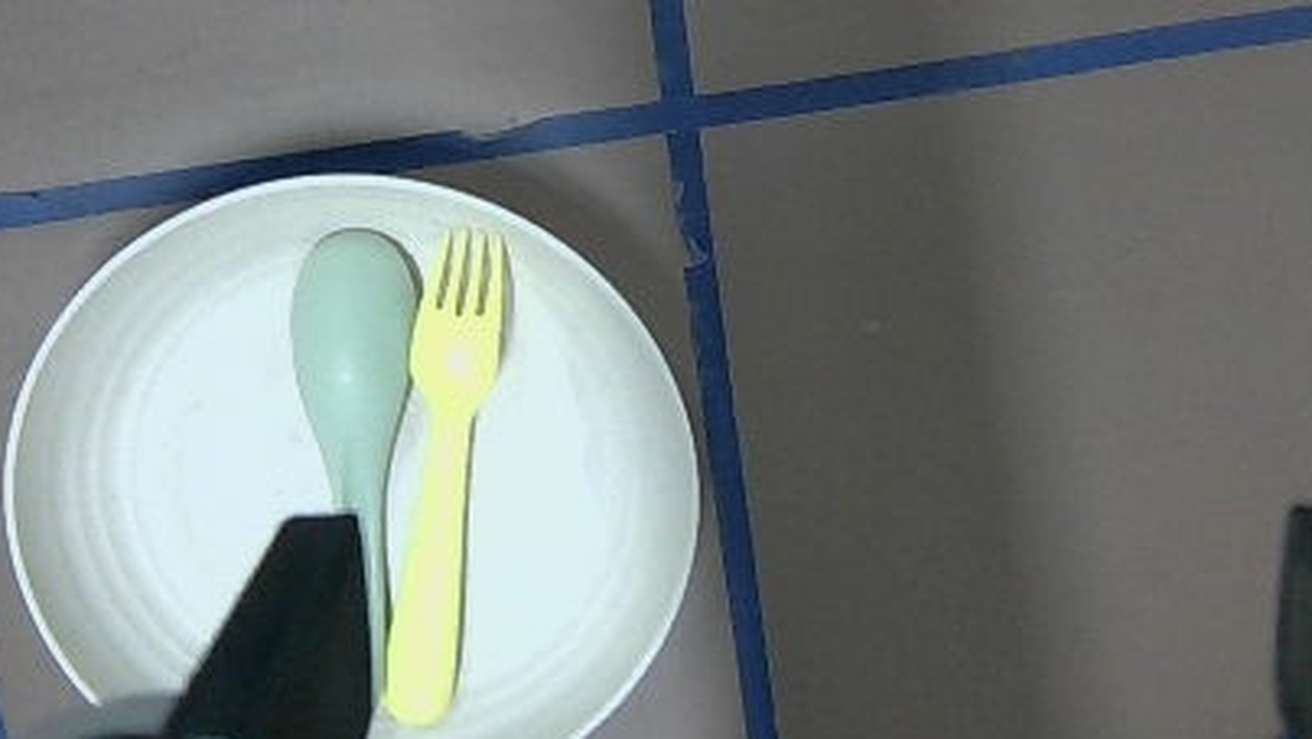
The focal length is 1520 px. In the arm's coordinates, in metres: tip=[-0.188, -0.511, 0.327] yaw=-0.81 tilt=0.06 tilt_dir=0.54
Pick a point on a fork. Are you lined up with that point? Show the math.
Fork: pixel (457, 346)
Going straight down, the gripper lands at: (756, 152)
Offset right in the picture ≈ -0.095 m
Offset up in the picture ≈ -0.058 m
Picture right, in the arm's axes = (cos(yaw), sin(yaw)) = (cos(-0.81), sin(-0.81)) = (0.689, -0.724)
Picture up, in the arm's axes = (-sin(yaw), cos(yaw)) = (0.724, 0.689)
Move = offset right · picture right + offset up · picture up = -0.095 · (0.689, -0.724) + (-0.058) · (0.724, 0.689) = (-0.107, 0.029) m
Goal = tip + move = (-0.188, -0.511) + (-0.107, 0.029) = (-0.295, -0.482) m
Distance to move = √((-0.107)² + 0.029²) = 0.111 m
Lined up (within 0.02 m)? 0.111 ≥ 0.02, so no
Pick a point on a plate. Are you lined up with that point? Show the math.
Plate: pixel (157, 457)
Going straight down, the gripper lands at: (756, 152)
Offset right in the picture ≈ -0.197 m
Offset up in the picture ≈ -0.098 m
Picture right, in the arm's axes = (cos(yaw), sin(yaw)) = (cos(-0.81), sin(-0.81)) = (0.689, -0.724)
Picture up, in the arm's axes = (-sin(yaw), cos(yaw)) = (0.724, 0.689)
Move = offset right · picture right + offset up · picture up = -0.197 · (0.689, -0.724) + (-0.098) · (0.724, 0.689) = (-0.207, 0.075) m
Goal = tip + move = (-0.188, -0.511) + (-0.207, 0.075) = (-0.395, -0.436) m
Distance to move = √((-0.207)² + 0.075²) = 0.220 m
Lined up (within 0.02 m)? 0.220 ≥ 0.02, so no
